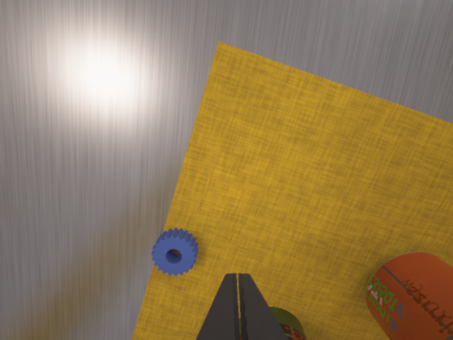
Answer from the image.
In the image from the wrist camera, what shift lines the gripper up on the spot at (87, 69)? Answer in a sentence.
Aligning the claw with the spot at (87, 69) in the end effector's frame takes 94 mm to the left and 96 mm up.

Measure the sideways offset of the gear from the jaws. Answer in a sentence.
For the fingers to line up with the gear, the hand should shift 43 mm to the left.

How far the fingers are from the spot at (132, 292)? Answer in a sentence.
Measured from the fingertips, the spot at (132, 292) is 127 mm away.

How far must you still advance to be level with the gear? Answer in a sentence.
The gripper's remaining advance to be level with the gear is 63 mm.

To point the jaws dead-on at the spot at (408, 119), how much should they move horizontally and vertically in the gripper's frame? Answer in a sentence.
The lateral and vertical move bringing the gripper in line with the spot at (408, 119) is 112 mm to the right and 64 mm up.

